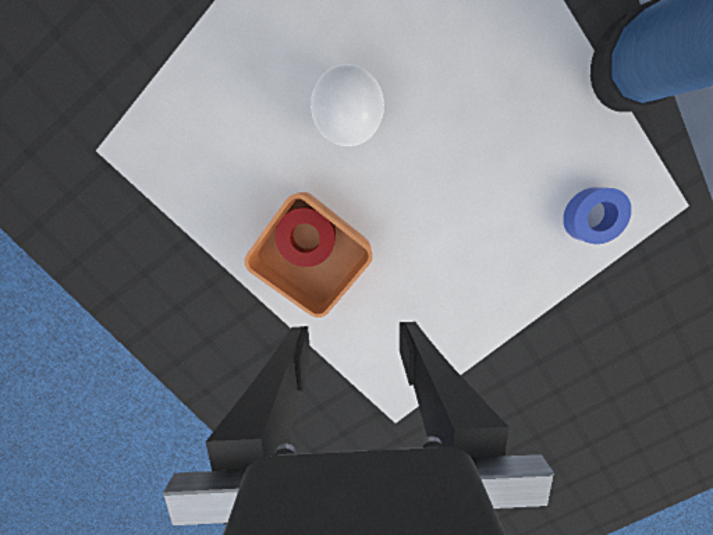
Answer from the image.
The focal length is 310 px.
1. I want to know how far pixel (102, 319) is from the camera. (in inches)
From where the picture was taken, pixel (102, 319) is about 15.0 inches away.
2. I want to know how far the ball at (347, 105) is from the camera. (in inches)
From where the picture was taken, the ball at (347, 105) is about 10.1 inches away.
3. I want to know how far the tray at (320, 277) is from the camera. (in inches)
From where the picture was taken, the tray at (320, 277) is about 14.4 inches away.
